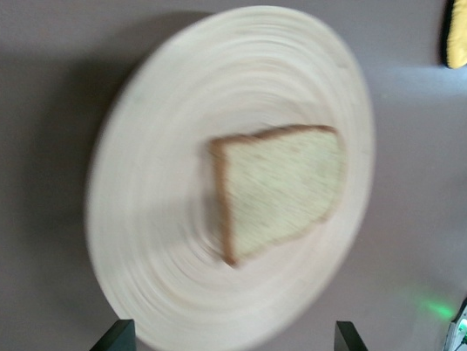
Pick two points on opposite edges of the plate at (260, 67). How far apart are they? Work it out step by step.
True size ≈ 32.4 cm
Edge pixels: (148, 344), (311, 17)
Size in the image = √((311 - 148)² + (344 - 17)²) = 365 px
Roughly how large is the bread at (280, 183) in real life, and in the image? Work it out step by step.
True size ≈ 11.2 cm
Edge pixels: (274, 129), (287, 238)
Size in the image = √((287 - 274)² + (238 - 129)²) = 110 px
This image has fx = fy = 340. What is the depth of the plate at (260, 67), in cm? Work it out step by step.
Distance = focal length · true size / size in the image = 340 · 32.4 / 365 = 30.2 cm
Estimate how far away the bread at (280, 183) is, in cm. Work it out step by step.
Distance = focal length · true size / size in the image = 340 · 11.2 / 110 = 34.6 cm
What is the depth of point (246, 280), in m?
0.359
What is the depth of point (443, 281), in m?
0.867
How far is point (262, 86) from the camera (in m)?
0.292
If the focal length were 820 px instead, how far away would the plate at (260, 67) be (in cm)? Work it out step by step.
Distance = focal length · true size / size in the image = 820 · 32.4 / 365 = 72.8 cm
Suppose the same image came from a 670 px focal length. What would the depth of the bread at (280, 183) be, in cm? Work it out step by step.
Distance = focal length · true size / size in the image = 670 · 11.2 / 110 = 68.2 cm
